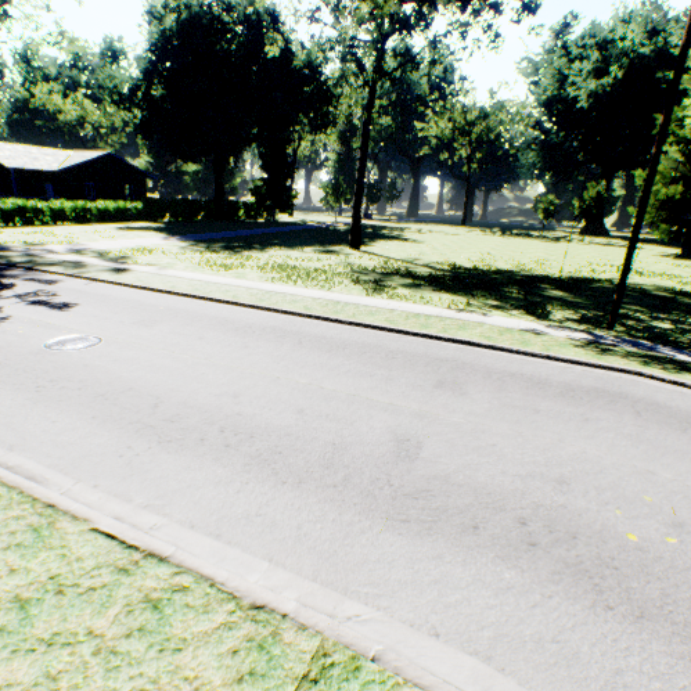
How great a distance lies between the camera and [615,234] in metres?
71.1

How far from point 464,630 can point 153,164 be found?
3457 inches

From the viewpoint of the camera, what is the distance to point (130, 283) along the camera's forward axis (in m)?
15.7

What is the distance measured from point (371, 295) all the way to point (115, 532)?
13.1 metres

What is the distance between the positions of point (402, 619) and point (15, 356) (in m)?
9.03

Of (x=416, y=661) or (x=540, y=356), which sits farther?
(x=540, y=356)

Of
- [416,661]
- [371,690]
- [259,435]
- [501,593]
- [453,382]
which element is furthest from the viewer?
[453,382]

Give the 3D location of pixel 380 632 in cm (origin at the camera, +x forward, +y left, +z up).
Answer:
(368, -28, -239)

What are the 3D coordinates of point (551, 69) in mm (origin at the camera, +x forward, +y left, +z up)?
(60681, -27300, 36693)

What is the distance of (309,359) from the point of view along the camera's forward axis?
9.71 meters

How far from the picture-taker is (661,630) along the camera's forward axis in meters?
3.89

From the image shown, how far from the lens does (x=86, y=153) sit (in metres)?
46.2

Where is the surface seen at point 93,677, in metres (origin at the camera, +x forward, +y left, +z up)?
(3.03, 1.79, -2.35)

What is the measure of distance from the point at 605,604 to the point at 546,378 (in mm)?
5962

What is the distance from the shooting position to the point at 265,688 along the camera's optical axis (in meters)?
3.07

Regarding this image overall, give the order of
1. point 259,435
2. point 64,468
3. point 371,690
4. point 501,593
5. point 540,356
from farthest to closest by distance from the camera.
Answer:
point 540,356 > point 259,435 > point 64,468 > point 501,593 > point 371,690

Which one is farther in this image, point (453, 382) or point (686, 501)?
point (453, 382)

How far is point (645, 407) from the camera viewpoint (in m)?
8.40

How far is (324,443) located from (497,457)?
2.47 metres

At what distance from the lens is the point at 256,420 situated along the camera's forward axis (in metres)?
6.94

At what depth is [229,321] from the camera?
1213 centimetres

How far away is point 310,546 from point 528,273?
2322 centimetres

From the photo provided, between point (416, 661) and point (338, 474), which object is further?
point (338, 474)
